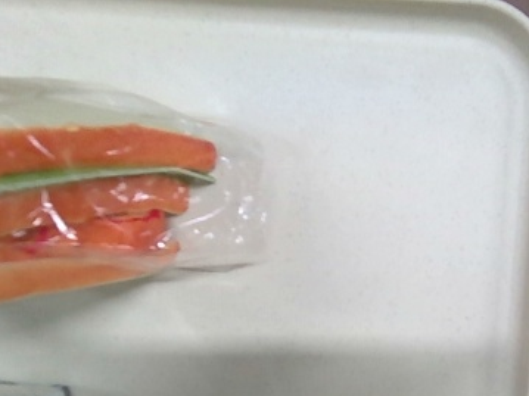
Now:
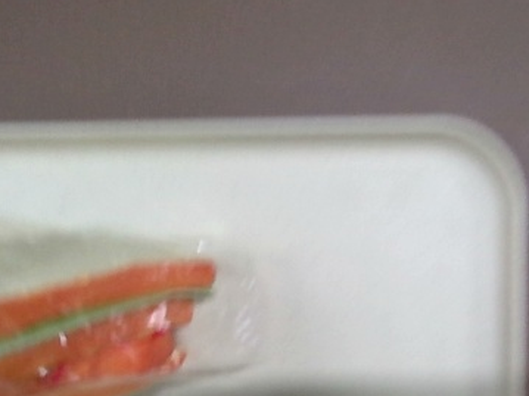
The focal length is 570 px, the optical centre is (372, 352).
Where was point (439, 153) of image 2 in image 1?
[472, 35]
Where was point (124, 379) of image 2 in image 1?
[113, 259]
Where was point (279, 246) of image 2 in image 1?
[288, 129]
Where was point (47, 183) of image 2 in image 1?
[20, 37]
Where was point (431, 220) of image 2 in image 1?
[457, 110]
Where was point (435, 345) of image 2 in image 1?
[454, 250]
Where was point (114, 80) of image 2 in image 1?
out of view
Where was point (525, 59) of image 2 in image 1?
out of view
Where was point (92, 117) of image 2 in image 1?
out of view
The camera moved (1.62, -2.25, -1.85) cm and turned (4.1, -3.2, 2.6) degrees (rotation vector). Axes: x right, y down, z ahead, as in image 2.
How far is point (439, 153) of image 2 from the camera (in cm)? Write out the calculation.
Same point in image 1: (472, 35)
Lens distortion: small
Without the rotation = (472, 35) rotated by (-4.1, 3.2, -2.6) degrees = (488, 79)
Disparity in y = 79 - 153 = -74 px
Pixels from centre = 79 - 352 = -273 px
Depth = (focal length * move down - pixels from centre * move ahead) / disparity = (570 * (-2.25) - (-273) * (-1.85)) / (-74) = (-1282.5 - 505.05) / (-74) = -1787.55 / (-74) = 24.2 cm
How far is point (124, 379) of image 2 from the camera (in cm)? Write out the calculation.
Same point in image 1: (113, 259)
Lens distortion: small
Without the rotation = (113, 259) rotated by (-4.1, 3.2, -2.6) degrees = (150, 313)
Disparity in y = 313 - 379 = -66 px
Pixels from centre = 313 - 352 = -39 px
Depth = (focal length * move down - pixels from centre * move ahead) / disparity = (570 * (-2.25) - (-39) * (-1.85)) / (-66) = (-1282.5 - 72.15) / (-66) = -1354.65 / (-66) = 20.5 cm
